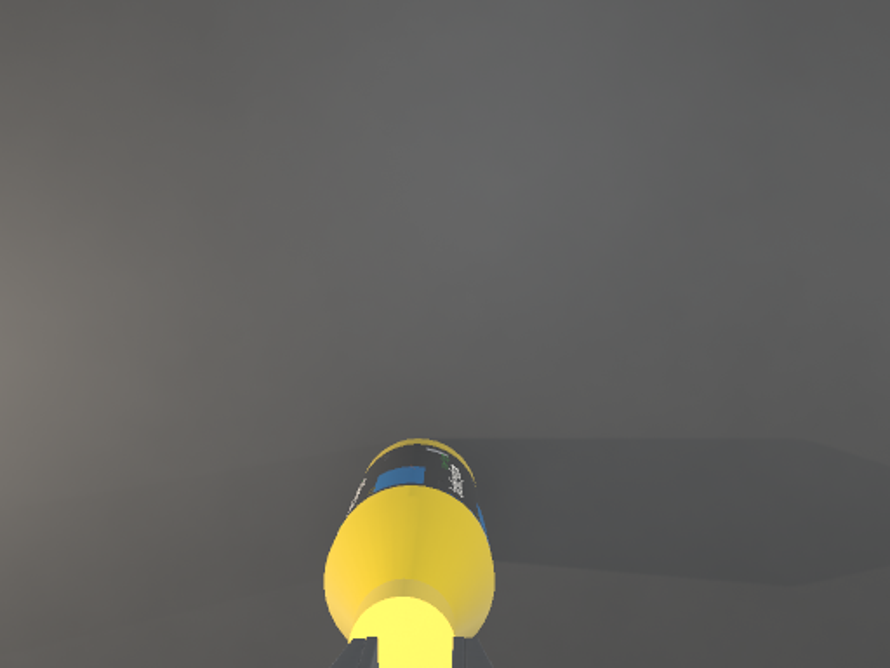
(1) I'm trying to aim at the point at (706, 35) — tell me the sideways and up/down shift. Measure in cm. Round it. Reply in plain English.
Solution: For the TCP to aim directly at the point at (706, 35), the required in-plane correction is 13 centimetres right and 19 centimetres up.
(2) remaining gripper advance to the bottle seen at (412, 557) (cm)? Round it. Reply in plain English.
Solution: The approach depth from the fingertips to the bottle seen at (412, 557) is about 9 centimetres.
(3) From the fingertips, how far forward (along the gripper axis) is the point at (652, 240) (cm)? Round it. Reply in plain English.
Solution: The forward distance from the fingertips along the gripper's axis to the point at (652, 240) is 24 centimetres.
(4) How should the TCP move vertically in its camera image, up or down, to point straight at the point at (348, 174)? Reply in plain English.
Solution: To be aimed dead at the point at (348, 174), I should move in my camera view up.
